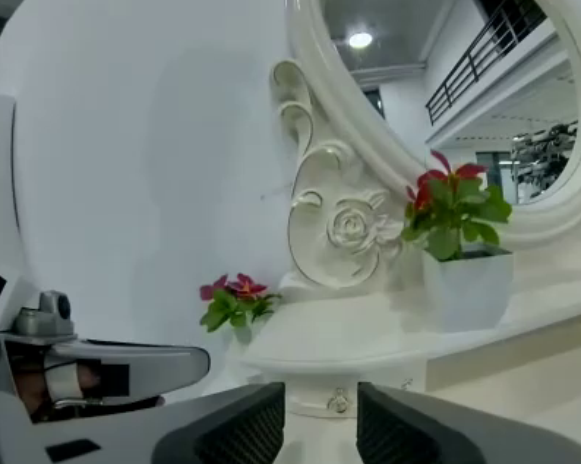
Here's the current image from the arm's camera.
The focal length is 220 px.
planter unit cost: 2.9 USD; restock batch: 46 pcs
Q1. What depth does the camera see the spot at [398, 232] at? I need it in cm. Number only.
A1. 25.0

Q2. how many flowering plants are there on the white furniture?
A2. Two plants

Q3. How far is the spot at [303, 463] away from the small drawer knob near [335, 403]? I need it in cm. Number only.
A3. 6.6

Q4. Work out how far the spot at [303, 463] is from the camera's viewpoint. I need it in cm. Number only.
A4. 13.5

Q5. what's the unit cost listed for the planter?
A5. The planter's unit cost is 2.9 USD.

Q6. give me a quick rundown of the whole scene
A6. A white dressing table with carved floral trim and a big framed mirror stands against a pale wall, with red-flowered plants on it. The mirror reflects a room with a ceiling light and a dark upper-level railing. Gripper fingers show along the bottom edge, and there's a grey mechanical device on the left.

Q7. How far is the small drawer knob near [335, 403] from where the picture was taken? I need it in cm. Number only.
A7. 17.0

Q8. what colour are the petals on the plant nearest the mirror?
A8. The petals are red.

